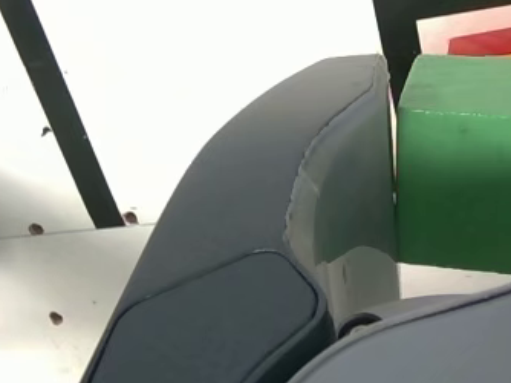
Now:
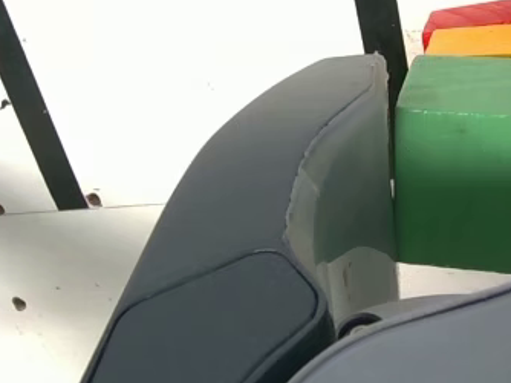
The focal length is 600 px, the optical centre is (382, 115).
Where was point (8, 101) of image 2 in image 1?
[49, 128]
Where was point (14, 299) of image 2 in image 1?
[51, 314]
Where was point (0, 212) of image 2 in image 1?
[39, 232]
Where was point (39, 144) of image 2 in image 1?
[78, 168]
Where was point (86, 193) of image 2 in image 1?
[123, 212]
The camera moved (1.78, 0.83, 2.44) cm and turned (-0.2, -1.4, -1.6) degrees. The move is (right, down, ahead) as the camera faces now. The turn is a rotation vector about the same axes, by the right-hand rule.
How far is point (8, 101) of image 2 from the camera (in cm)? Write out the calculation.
Match in image 1: (49, 128)
Lens distortion: small
With the camera's turn undone = (49, 128) rotated by (0.2, 1.4, 1.6) degrees = (68, 117)
Disparity in x = 68 - 8 = 60 px
Pixels from centre = 68 - 382 = -314 px
Depth = (focal length * move right - pixels from centre * move ahead) / disparity = (600 * 1.78 - (-314) * 2.44) / 60 = (1068 - (-766.16)) / 60 = 1834.16 / 60 = 30.6 cm
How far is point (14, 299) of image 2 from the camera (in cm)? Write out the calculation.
Match in image 1: (51, 314)
Lens distortion: small
With the camera's turn undone = (51, 314) rotated by (0.2, 1.4, 1.6) degrees = (65, 300)
Disparity in x = 65 - 14 = 51 px
Pixels from centre = 65 - 382 = -317 px
Depth = (focal length * move right - pixels from centre * move ahead) / disparity = (600 * 1.78 - (-317) * 2.44) / 51 = (1068 - (-773.48)) / 51 = 1841.48 / 51 = 36.1 cm
